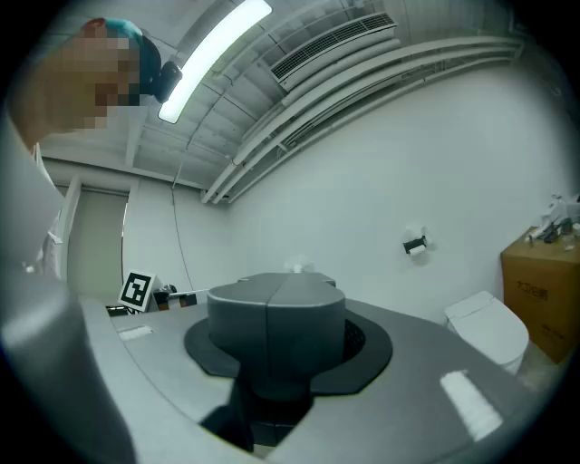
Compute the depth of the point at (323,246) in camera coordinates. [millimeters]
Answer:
1332 mm
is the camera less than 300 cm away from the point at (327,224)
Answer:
Yes
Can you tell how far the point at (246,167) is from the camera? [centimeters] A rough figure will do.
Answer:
158 cm
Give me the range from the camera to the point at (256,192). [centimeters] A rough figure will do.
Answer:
192 cm
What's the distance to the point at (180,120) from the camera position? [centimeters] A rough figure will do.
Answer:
100 cm
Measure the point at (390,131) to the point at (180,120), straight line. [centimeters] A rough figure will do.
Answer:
218 cm
